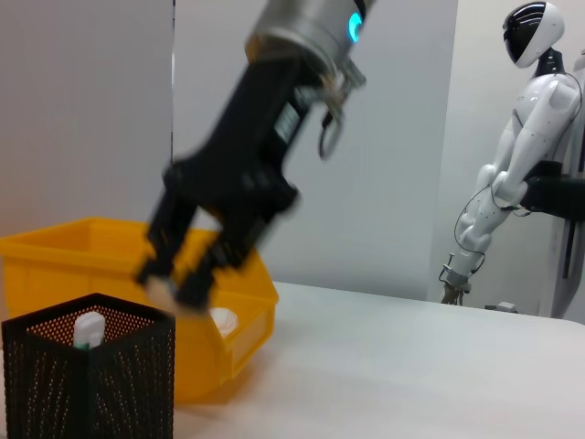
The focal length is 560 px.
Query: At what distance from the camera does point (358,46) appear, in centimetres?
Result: 78.3 centimetres or so.
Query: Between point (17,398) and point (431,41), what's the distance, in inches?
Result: Best guess: 26.0 inches.
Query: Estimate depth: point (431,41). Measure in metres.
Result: Approximately 0.763 metres.
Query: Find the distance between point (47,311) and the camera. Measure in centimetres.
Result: 35.3 centimetres, roughly.
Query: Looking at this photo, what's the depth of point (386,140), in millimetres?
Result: Close to 798 millimetres.
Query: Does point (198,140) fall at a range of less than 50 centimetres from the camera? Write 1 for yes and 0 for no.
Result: 0
